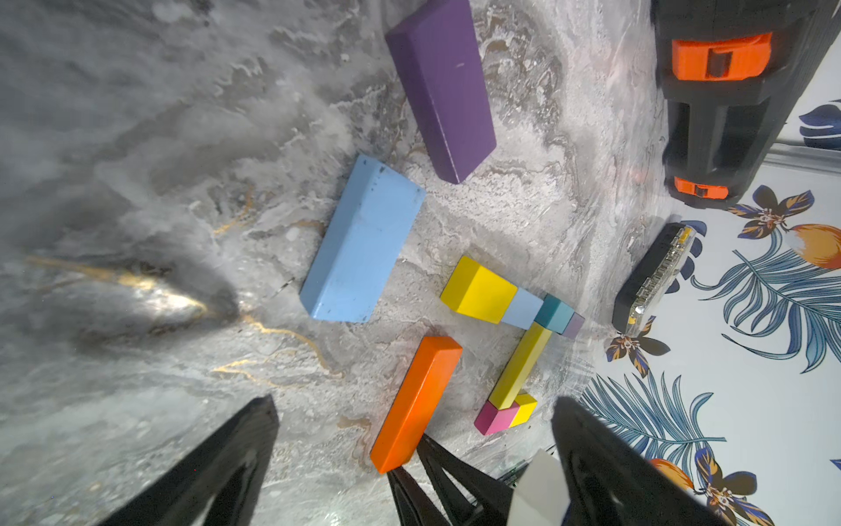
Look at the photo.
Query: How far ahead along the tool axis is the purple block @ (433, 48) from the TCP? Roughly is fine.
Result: approx. 56 millimeters
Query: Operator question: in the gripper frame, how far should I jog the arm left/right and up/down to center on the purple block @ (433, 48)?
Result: right: 7 millimeters, up: 100 millimeters
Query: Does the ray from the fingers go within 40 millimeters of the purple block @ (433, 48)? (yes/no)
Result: no
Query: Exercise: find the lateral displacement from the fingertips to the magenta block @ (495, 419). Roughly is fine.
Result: right: 81 millimeters
